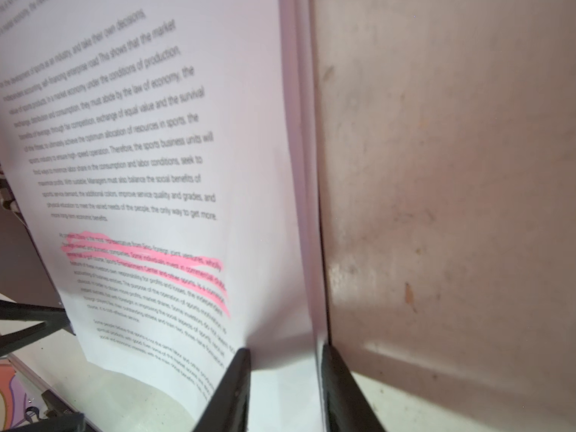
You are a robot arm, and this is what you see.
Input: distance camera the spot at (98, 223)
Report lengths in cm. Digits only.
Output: 13.3
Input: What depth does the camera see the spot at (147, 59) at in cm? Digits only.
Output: 8.2
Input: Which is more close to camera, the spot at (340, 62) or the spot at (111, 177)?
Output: spot at (340, 62)
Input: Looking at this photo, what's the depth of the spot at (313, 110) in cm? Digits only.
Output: 6.7
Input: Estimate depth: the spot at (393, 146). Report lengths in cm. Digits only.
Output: 6.3
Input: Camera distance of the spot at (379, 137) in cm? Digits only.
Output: 6.3
